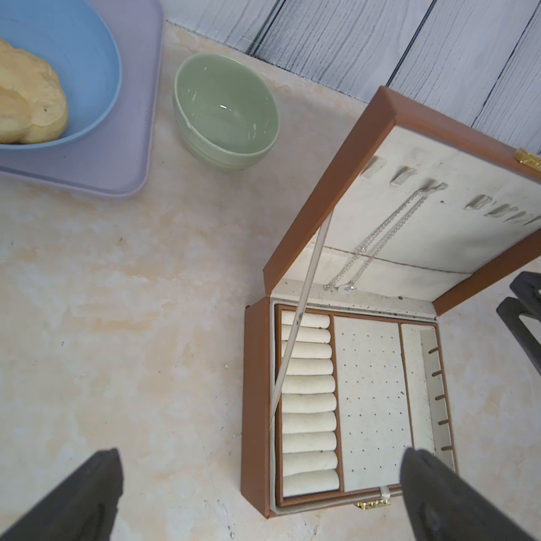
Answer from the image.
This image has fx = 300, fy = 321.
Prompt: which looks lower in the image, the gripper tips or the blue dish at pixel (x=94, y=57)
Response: the gripper tips

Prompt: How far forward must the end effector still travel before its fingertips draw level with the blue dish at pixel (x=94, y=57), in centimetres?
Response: approximately 31.5 centimetres

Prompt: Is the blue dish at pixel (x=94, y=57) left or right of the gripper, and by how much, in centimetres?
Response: 16.1 centimetres left

